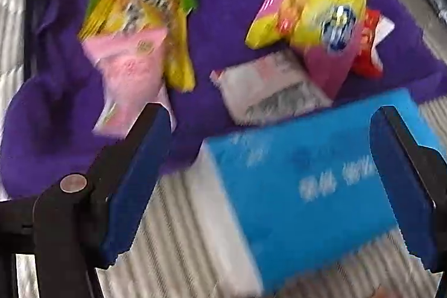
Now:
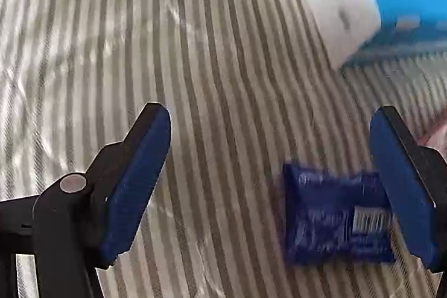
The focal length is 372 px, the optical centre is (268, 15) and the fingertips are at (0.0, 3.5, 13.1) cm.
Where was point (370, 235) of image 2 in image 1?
out of view
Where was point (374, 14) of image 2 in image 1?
[257, 284]
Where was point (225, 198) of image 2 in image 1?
out of view
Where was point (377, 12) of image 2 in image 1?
[260, 282]
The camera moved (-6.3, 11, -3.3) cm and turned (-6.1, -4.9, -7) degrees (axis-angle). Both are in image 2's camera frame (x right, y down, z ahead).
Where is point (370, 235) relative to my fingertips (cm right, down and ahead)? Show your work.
In image 1: out of view, so can't triangulate
Estimated depth ~ 15.7 cm
Right of the camera ~ 5.1 cm
Down from the camera ~ 11.0 cm
Offset = (right, down, depth) - fingertips = (5.1, 11.0, 15.7) - (0.0, 3.5, 13.1) = (5.1, 7.5, 2.6) cm
Is that point where the fingertips would close? no
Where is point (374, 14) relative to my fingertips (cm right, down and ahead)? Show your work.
In image 1: (257, 284)
Lens distortion: too large to triangulate
Estimated depth ~ 19.0 cm
Right of the camera ~ 5.6 cm
Down from the camera ~ 0.0 cm
Offset = (right, down, depth) - fingertips = (5.6, 0.0, 19.0) - (0.0, 3.5, 13.1) = (5.6, -3.5, 5.9) cm
Is that point where the fingertips would close? no
